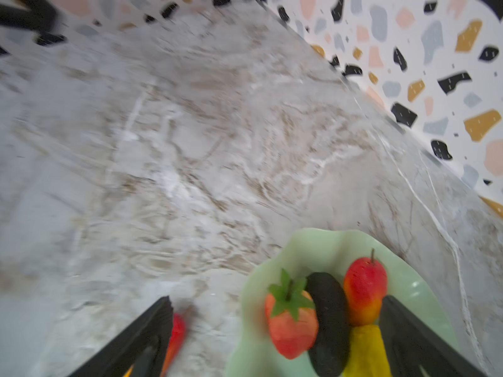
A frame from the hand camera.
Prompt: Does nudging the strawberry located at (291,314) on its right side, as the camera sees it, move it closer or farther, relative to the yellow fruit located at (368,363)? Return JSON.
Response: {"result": "farther"}

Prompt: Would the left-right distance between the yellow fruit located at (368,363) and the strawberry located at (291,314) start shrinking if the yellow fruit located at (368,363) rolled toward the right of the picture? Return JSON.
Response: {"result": "no"}

